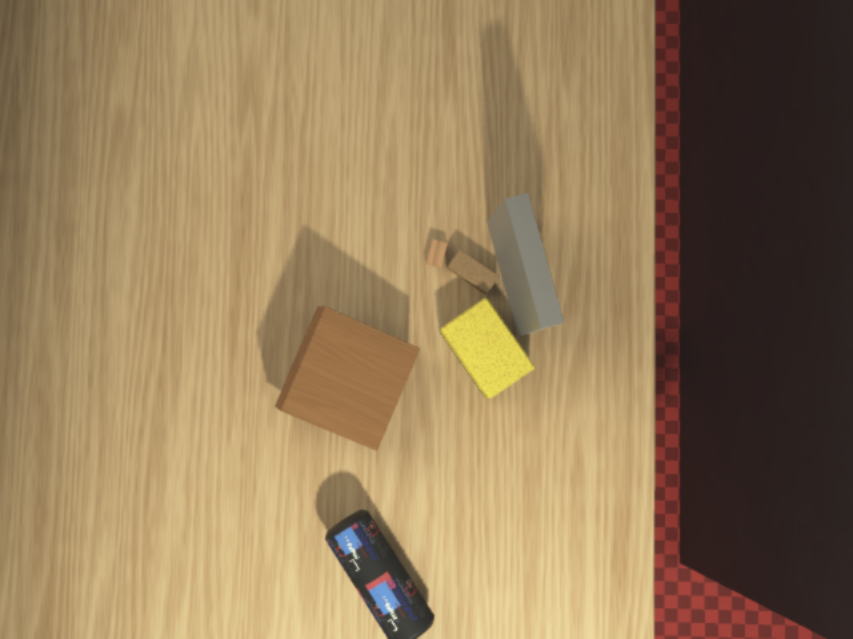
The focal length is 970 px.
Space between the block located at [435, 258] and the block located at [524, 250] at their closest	4.8 centimeters
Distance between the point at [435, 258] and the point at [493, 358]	12.5 centimeters
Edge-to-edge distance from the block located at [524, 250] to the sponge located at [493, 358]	0.9 centimeters
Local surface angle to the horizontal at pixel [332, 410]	12°
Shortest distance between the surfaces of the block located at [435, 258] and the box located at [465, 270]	0.6 centimeters
